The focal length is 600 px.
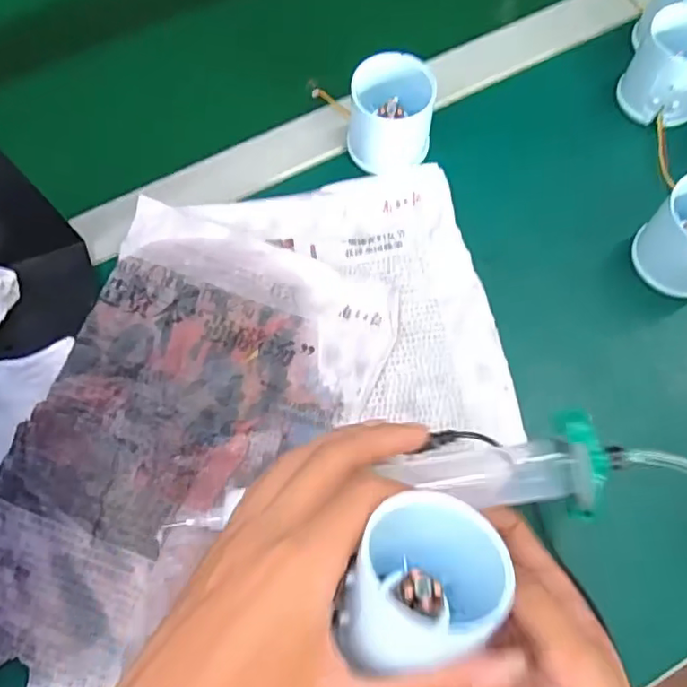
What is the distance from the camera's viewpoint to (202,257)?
1.172 feet

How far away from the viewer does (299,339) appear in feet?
1.154

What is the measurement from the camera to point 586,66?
1.406 ft

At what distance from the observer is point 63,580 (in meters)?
0.298

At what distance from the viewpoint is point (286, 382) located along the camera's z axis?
34.1 centimetres

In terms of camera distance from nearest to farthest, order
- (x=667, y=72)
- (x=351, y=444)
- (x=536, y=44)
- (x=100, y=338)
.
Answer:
(x=351, y=444) < (x=100, y=338) < (x=667, y=72) < (x=536, y=44)

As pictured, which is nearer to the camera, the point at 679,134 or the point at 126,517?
the point at 126,517

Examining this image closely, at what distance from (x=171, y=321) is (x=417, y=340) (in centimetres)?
14.5

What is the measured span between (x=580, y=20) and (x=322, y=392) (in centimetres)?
35.6

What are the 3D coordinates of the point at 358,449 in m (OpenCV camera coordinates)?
(0.006, 0.043, 0.240)

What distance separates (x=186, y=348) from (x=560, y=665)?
24.3cm

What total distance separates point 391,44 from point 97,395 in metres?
0.530

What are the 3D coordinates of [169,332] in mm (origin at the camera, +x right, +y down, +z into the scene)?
(-101, -7, 349)

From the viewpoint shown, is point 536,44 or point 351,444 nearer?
point 351,444

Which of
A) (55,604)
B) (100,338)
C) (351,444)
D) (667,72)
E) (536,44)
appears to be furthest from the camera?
(536,44)

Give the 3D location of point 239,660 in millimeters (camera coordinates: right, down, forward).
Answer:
(-32, 97, 183)

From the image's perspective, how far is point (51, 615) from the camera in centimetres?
29.2

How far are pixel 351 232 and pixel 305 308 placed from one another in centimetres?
6.2

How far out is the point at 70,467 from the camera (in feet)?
1.023

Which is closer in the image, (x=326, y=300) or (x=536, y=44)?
(x=326, y=300)

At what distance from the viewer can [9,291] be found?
1.170 feet

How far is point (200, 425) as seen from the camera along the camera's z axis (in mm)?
332

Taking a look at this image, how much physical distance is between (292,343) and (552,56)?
287 millimetres
